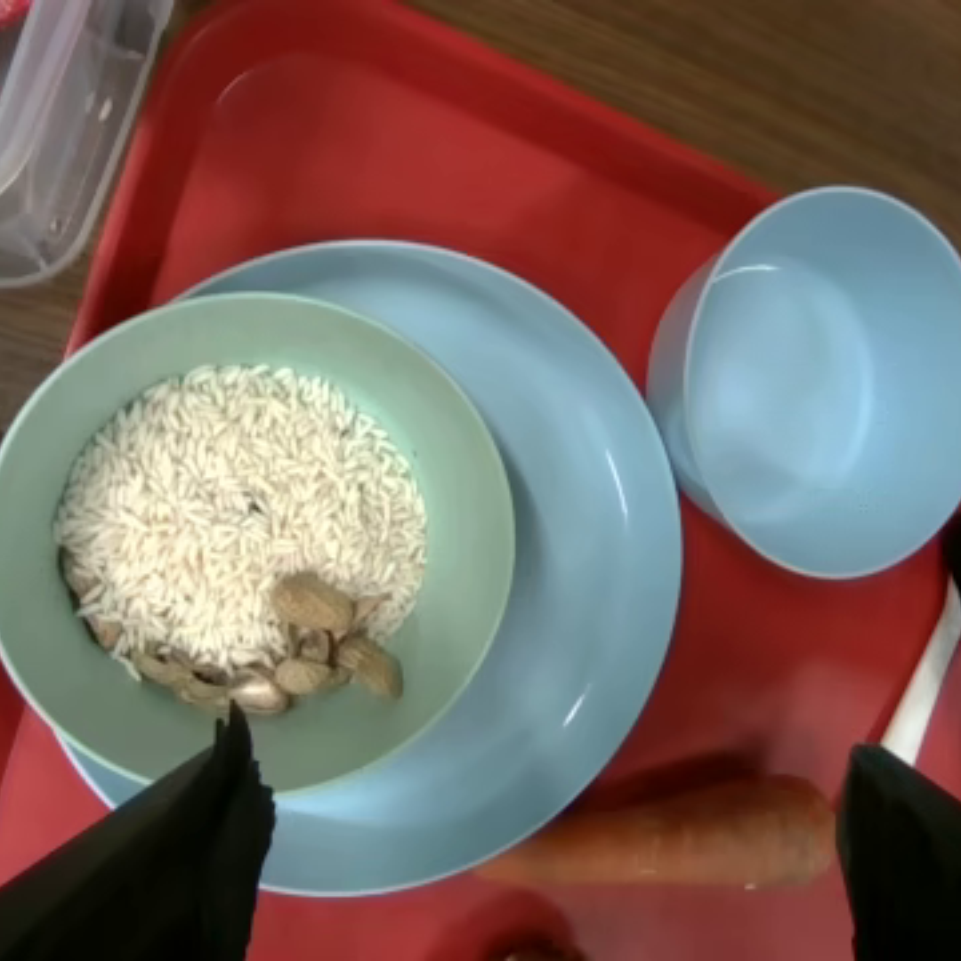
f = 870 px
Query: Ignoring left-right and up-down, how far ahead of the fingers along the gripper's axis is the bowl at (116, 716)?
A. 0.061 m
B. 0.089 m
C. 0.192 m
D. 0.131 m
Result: B
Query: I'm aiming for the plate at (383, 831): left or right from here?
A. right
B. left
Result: B
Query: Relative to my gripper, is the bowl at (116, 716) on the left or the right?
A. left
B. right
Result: A
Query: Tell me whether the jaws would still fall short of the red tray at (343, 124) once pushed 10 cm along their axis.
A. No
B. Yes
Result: B
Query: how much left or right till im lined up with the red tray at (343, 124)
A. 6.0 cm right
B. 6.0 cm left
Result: B
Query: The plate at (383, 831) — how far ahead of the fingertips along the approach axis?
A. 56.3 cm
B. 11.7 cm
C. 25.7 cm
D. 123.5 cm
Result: B
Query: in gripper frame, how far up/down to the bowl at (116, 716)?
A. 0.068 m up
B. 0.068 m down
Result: B
